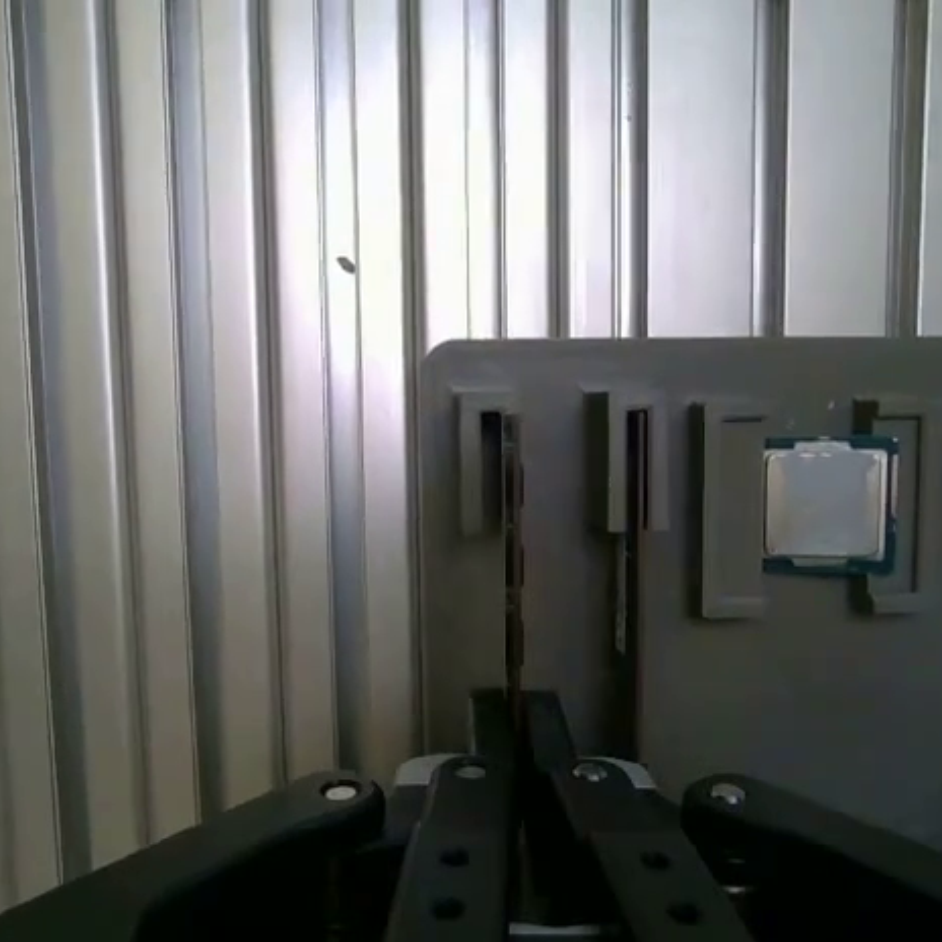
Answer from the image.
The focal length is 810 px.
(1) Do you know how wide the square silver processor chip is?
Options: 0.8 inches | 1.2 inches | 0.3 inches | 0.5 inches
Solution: 1.2 inches
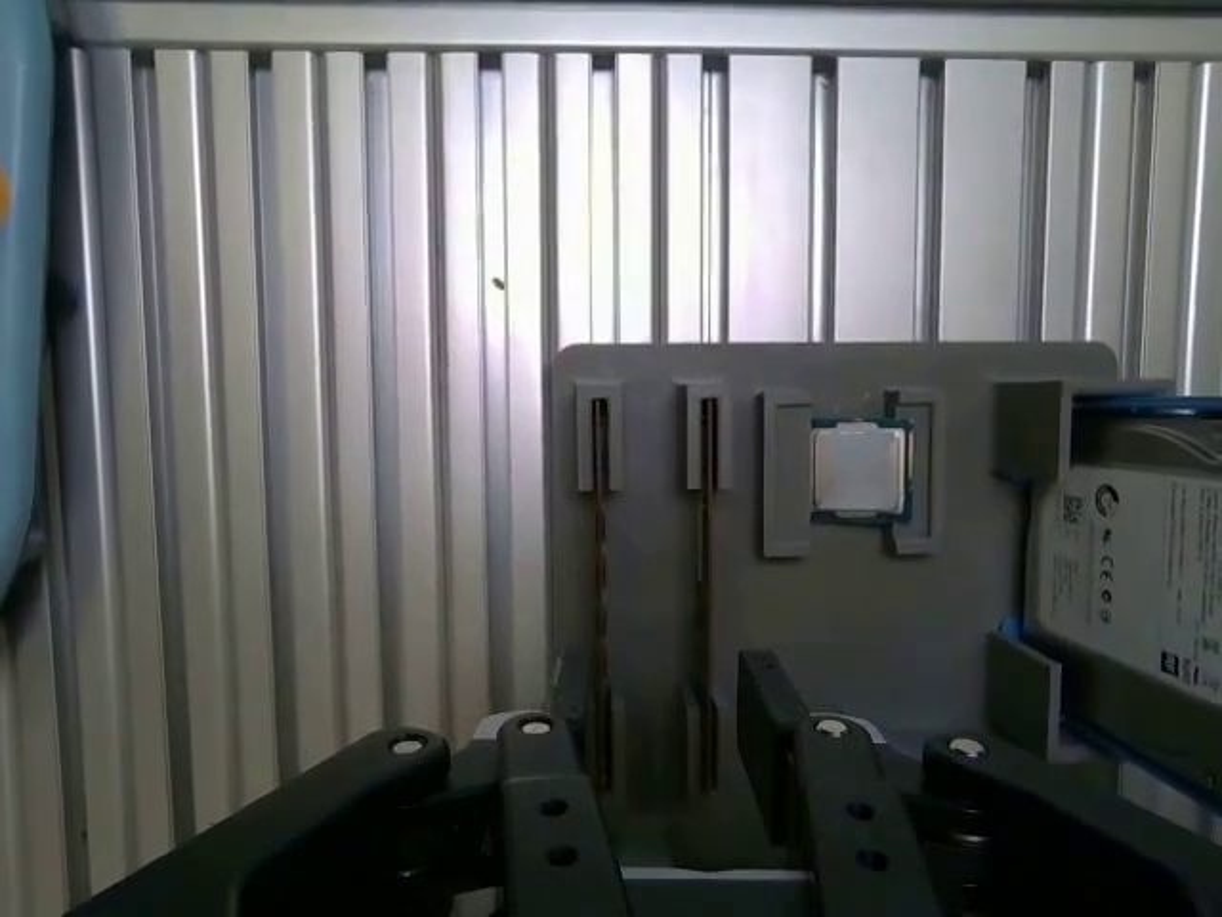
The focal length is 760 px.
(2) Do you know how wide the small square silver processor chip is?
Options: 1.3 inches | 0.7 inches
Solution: 1.3 inches
